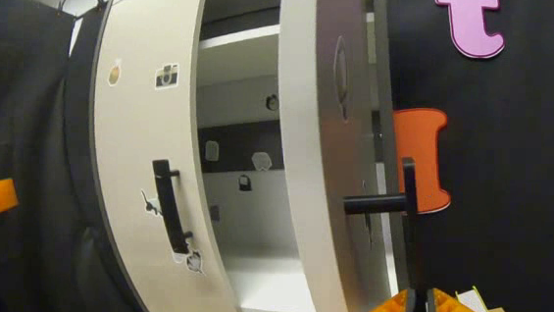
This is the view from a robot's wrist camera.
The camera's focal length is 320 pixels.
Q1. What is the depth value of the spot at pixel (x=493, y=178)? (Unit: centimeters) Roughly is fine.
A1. About 75 centimeters.

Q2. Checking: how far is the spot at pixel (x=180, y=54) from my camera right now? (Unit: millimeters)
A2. About 359 millimeters.

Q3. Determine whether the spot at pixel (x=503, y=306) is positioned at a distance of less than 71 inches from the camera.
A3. Yes.

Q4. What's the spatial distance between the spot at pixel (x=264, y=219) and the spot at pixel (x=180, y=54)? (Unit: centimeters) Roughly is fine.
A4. About 64 centimeters.

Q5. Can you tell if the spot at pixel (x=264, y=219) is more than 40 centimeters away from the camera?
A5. Yes.

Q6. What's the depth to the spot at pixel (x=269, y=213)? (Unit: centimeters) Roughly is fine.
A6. About 89 centimeters.

